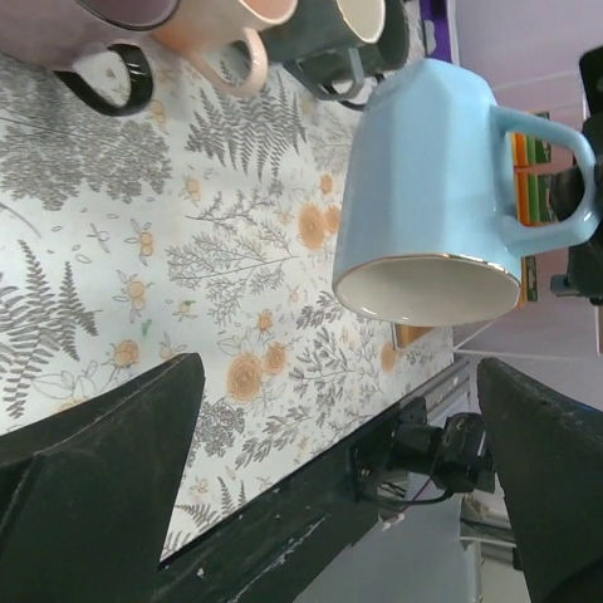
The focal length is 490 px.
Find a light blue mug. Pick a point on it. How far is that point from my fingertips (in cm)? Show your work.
Where the fingertips would meet: pixel (338, 365), depth ≈ 14.9 cm
Light blue mug: pixel (432, 244), depth ≈ 18.3 cm
Ahead = object depth - fingertip depth = 18.3 - 14.9 = 3.4 cm
Right of the fingertips ≈ 3.5 cm
Down from the fingertips ≈ -4.1 cm
Total distance = sqrt(ahead^2 + right^2 + down^2) = sqrt(3.4^2 + 3.5^2 + (-4.1)^2) = 6.4 cm
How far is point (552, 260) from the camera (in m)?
0.727
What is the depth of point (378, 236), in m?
0.194
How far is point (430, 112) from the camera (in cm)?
20.9
